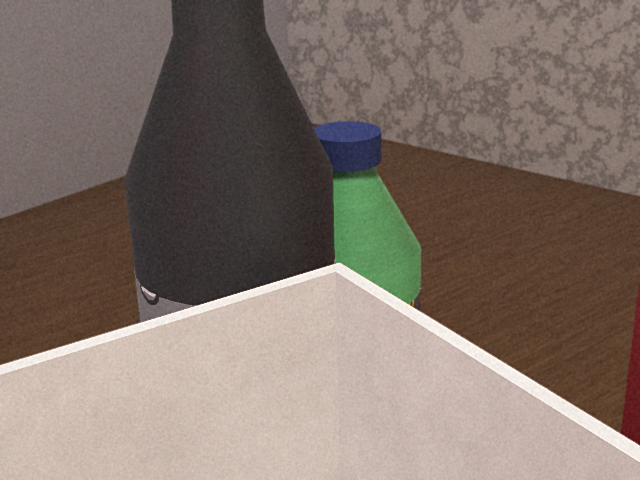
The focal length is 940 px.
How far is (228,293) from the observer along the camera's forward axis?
0.321 metres

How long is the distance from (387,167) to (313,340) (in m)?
3.246

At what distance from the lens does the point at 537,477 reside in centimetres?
23.9

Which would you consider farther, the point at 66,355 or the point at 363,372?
the point at 363,372

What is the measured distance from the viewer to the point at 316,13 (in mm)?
3869

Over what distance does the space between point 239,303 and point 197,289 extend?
0.042 metres

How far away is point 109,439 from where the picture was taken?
0.274 m

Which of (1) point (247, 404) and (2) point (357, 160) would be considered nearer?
(1) point (247, 404)

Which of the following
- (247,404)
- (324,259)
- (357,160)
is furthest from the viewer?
(357,160)

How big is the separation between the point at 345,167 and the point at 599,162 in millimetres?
3024

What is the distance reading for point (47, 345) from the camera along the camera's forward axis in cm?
236.1

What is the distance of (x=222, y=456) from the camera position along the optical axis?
0.985 ft

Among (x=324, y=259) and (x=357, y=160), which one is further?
(x=357, y=160)

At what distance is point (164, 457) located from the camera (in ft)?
0.943

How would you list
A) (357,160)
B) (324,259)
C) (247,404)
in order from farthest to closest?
(357,160), (324,259), (247,404)

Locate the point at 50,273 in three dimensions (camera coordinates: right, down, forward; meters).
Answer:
(-0.790, 0.098, 2.750)

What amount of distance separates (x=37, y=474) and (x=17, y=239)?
2.865 metres

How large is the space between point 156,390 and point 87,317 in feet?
7.520

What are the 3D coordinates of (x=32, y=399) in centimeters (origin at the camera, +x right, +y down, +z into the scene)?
(-7.9, 4.4, 25.6)

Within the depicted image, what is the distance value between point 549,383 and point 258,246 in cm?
193.0

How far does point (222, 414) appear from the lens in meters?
0.295

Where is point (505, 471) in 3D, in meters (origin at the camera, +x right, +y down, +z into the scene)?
(0.049, 0.062, 0.250)

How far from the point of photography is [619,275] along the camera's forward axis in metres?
2.637
